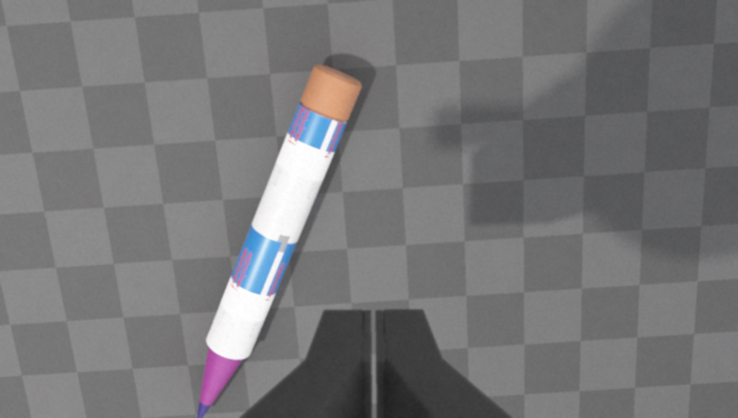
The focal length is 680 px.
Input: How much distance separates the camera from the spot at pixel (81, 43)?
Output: around 21.5 centimeters
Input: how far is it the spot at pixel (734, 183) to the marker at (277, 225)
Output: around 15.3 centimeters
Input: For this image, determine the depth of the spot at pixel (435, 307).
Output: around 24.0 centimeters
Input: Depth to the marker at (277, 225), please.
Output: around 21.4 centimeters
